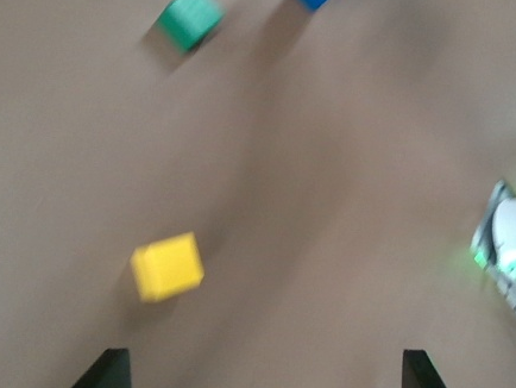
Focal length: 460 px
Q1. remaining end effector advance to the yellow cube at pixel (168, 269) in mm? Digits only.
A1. 312

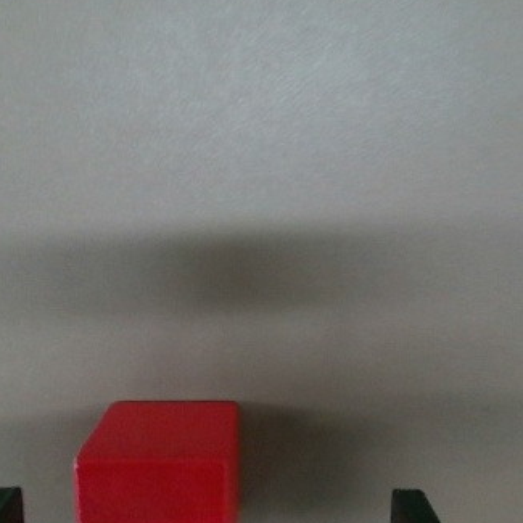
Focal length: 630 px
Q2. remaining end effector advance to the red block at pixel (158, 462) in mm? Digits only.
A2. 24

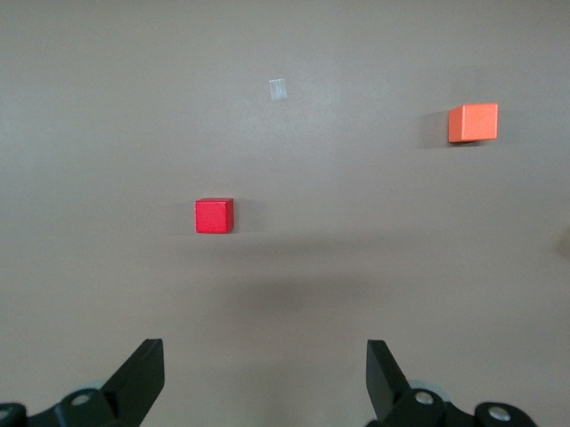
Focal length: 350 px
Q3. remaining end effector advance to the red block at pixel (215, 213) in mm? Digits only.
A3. 354

